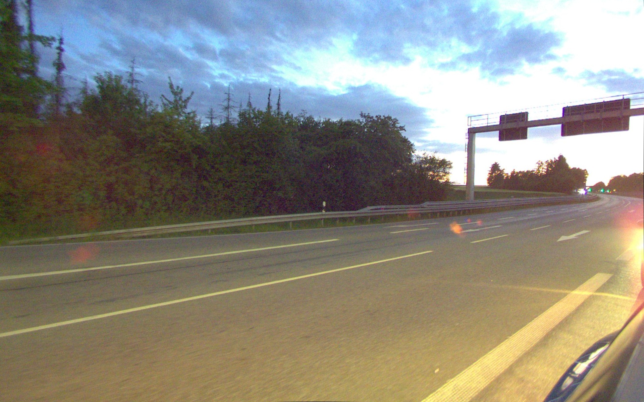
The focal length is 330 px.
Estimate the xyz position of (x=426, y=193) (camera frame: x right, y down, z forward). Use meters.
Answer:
(9.81, -0.35, 30.06)

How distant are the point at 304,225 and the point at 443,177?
19.2 metres

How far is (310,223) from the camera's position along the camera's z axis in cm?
1981

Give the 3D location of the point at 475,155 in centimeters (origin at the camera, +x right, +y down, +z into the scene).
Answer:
(1465, -371, 3086)

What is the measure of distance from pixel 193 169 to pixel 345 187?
10.3 metres

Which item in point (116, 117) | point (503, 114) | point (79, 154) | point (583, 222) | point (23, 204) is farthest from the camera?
point (503, 114)

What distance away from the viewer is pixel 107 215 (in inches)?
586

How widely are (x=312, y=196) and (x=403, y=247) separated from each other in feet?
40.3

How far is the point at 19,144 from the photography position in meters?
13.5

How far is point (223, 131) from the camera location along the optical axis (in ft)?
61.7

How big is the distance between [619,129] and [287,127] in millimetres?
23976

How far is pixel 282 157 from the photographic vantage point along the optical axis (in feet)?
70.7

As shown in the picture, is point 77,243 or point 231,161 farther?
point 231,161

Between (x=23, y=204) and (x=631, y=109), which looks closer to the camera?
(x=23, y=204)

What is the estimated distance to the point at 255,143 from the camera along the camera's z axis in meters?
19.0

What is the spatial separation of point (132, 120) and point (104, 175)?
4.88 m

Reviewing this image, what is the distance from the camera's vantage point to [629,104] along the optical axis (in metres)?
23.7

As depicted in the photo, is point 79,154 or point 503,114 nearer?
point 79,154

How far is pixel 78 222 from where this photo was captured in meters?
14.1

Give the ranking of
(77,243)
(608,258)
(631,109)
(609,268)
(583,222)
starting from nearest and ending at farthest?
(609,268)
(608,258)
(77,243)
(583,222)
(631,109)

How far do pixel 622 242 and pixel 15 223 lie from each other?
22.0 m

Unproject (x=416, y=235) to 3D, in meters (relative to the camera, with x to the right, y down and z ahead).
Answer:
(3.75, 1.38, 12.64)

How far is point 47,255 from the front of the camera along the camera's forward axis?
8.49m
